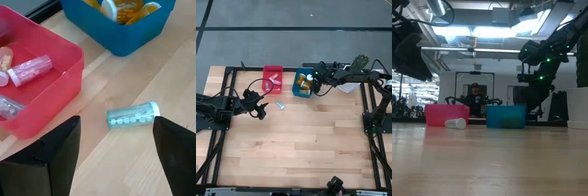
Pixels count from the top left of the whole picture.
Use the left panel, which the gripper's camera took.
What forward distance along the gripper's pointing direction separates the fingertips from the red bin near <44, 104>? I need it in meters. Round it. 0.10 m
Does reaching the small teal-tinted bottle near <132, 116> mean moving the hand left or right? Right
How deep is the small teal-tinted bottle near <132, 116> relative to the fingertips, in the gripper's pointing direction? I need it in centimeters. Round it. 12 cm
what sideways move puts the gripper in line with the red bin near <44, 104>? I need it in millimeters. 71 mm left
